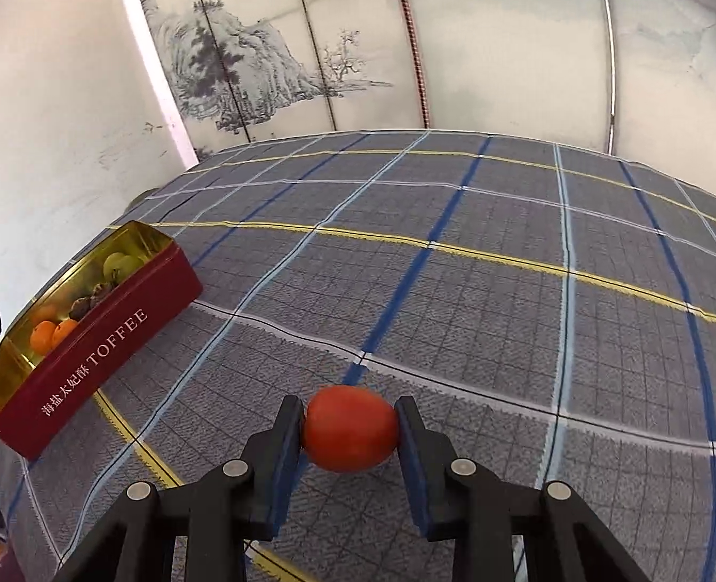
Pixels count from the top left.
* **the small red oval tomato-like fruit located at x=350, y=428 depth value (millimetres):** 93
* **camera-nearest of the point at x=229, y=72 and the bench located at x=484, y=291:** bench located at x=484, y=291
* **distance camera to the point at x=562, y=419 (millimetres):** 120
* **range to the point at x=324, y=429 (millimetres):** 93
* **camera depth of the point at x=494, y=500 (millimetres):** 57
